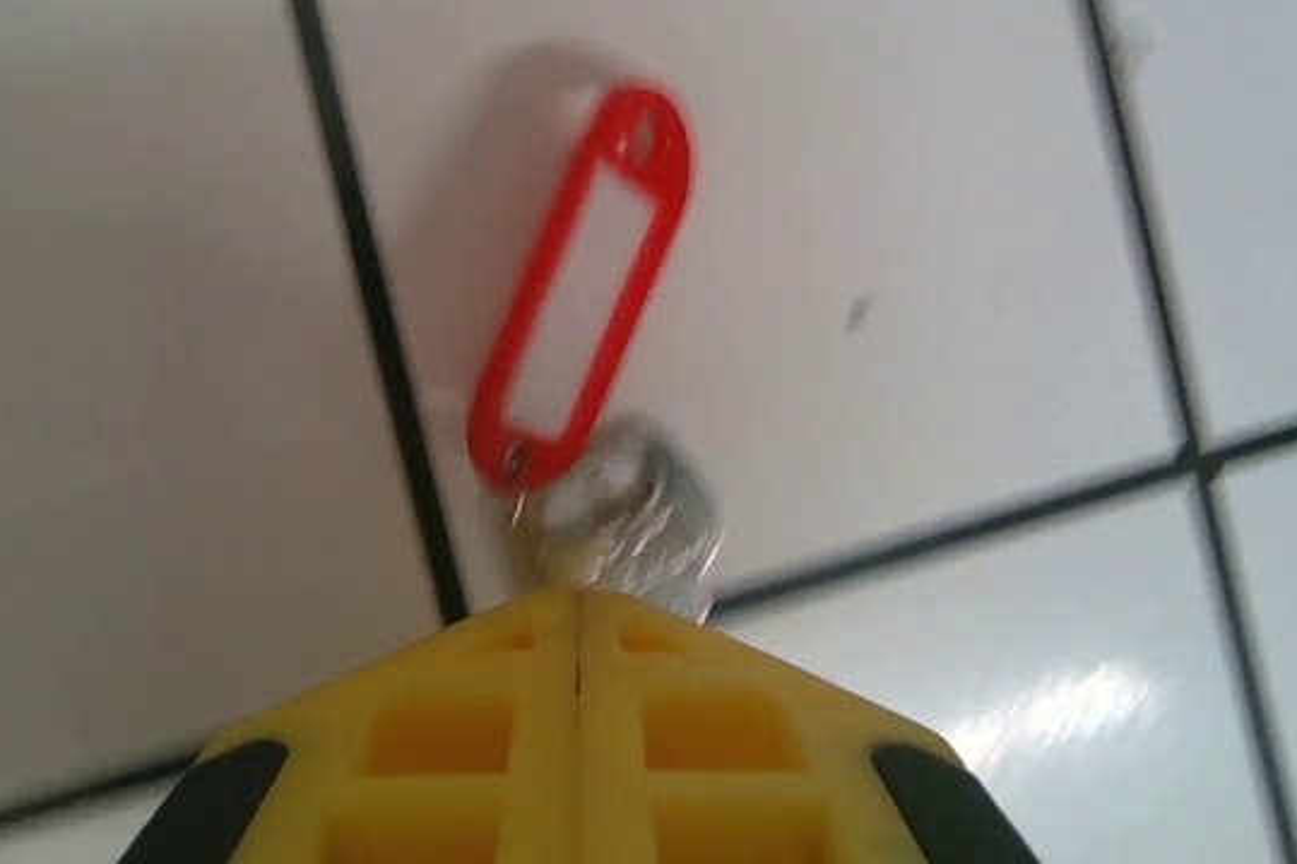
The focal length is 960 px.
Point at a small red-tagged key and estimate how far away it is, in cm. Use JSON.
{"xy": [609, 225], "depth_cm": 11.6}
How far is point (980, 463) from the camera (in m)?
0.122
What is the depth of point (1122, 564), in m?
0.124
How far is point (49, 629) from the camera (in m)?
0.108
